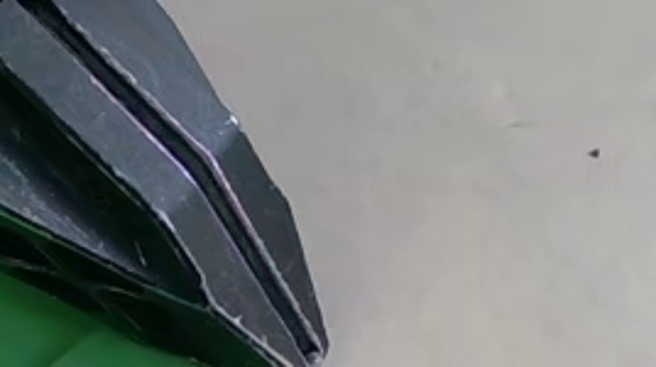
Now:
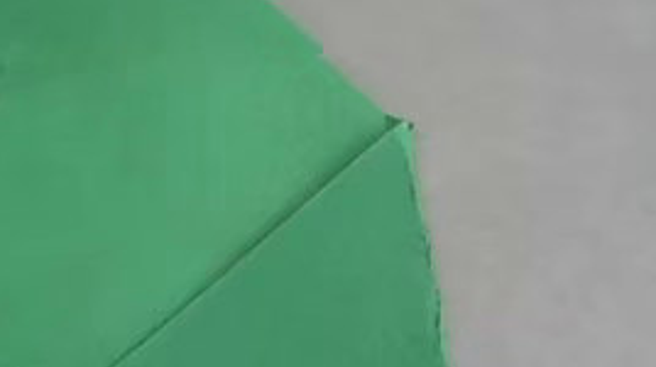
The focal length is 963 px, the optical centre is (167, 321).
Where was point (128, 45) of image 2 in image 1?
out of view
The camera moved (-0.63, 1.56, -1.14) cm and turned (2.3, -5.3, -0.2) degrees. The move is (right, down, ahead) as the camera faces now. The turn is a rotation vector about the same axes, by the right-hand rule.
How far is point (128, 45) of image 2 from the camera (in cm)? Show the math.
Same point in image 1: out of view, so can't triangulate
Estimated depth ≈ 13.7 cm
